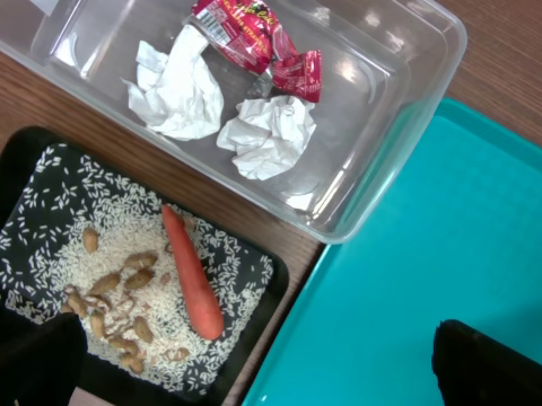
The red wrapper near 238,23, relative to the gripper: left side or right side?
left
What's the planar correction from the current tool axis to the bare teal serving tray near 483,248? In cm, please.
right: 22 and down: 13
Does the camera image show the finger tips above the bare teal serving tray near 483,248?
no
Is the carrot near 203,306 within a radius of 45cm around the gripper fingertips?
yes
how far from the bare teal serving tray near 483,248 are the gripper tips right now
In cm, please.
35
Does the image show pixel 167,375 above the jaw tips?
no
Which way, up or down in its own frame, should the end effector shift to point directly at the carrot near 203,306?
down
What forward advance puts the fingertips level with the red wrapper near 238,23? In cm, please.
28
